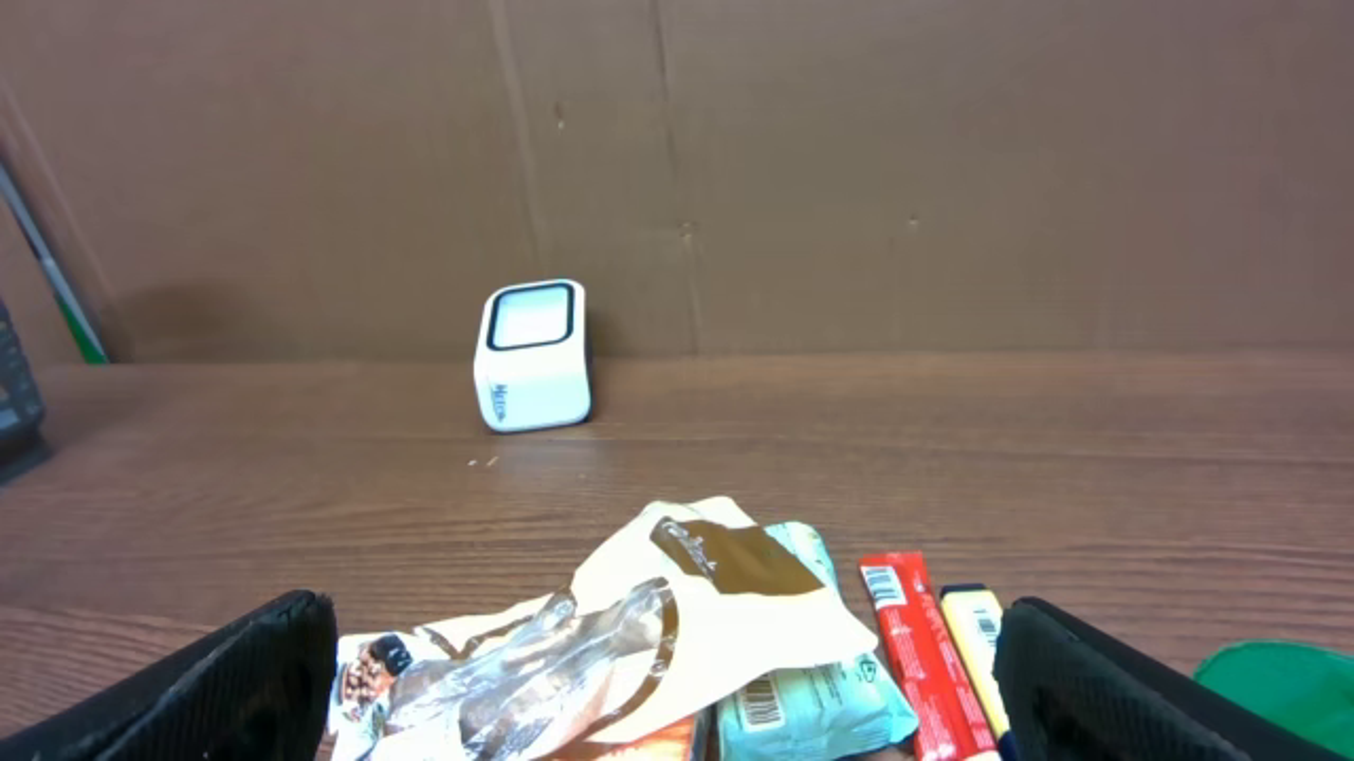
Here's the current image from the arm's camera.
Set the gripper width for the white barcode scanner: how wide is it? 3.5 inches
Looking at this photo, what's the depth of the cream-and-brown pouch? 11.7 inches
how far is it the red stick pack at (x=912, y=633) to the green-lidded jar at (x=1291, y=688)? 5.7 inches
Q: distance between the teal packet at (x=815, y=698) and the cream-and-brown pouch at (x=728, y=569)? 2.4 inches
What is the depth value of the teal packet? 10.5 inches
